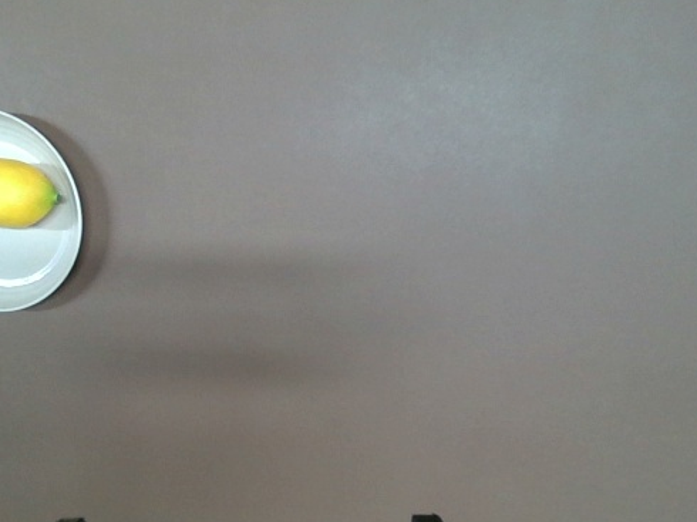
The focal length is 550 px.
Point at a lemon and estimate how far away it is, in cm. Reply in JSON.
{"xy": [7, 192], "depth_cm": 49.3}
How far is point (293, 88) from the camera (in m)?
0.502
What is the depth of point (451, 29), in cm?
47.6
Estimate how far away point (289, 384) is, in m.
0.574
